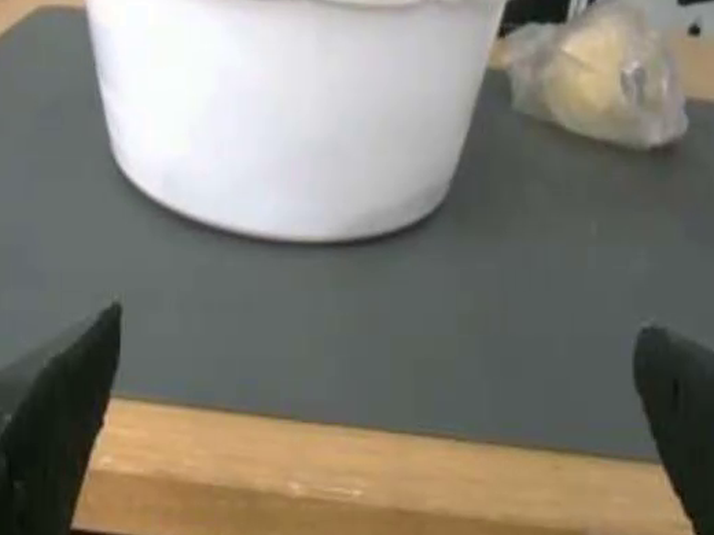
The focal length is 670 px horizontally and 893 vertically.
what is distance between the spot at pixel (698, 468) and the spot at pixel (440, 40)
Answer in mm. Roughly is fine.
approx. 211 millimeters
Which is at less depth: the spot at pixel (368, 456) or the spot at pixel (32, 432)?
the spot at pixel (32, 432)
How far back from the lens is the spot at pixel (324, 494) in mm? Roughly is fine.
approx. 214 millimeters
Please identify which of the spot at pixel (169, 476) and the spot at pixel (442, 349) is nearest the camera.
the spot at pixel (169, 476)
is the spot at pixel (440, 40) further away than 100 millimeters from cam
yes
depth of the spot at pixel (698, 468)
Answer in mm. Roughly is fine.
approx. 110 millimeters
